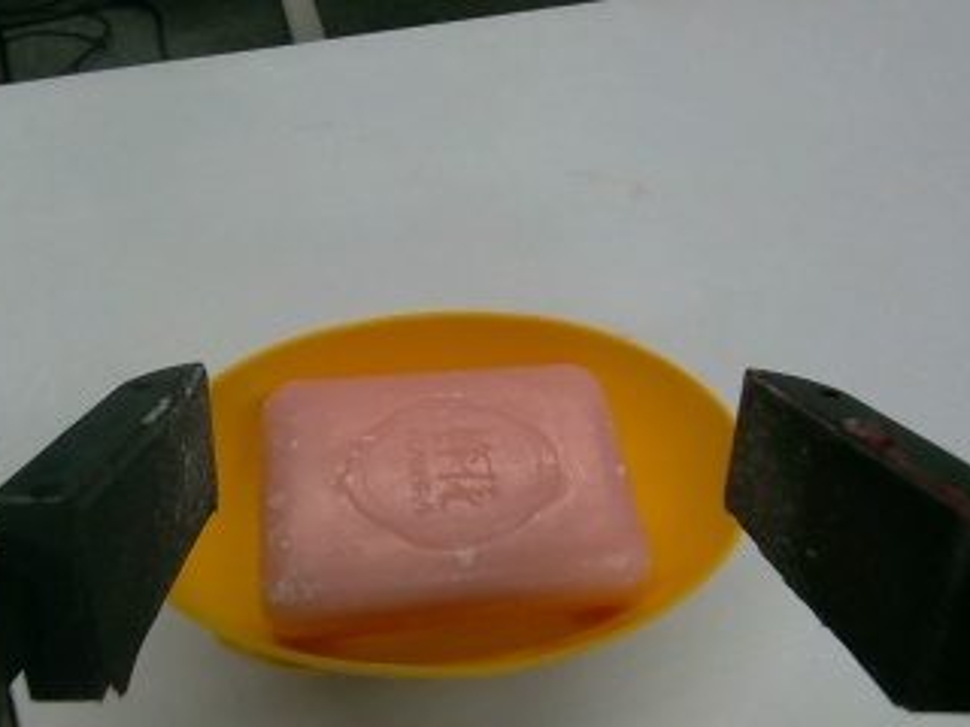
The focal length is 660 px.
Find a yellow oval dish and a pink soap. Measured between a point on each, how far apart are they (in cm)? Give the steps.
Yellow oval dish: pixel (671, 416), depth ~ 15.2 cm
Pink soap: pixel (453, 519), depth ~ 12.8 cm
Gap across the image ~ 5.5 cm
Depth gap = 15.2 - 12.8 = 2.4 cm
Straight-line distance = sqrt(gap across the image**2 + depth gap**2) = sqrt(5.5**2 + 2.4**2) = 6.0 cm
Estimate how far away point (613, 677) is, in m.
0.166
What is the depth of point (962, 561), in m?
0.061
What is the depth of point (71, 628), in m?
0.064
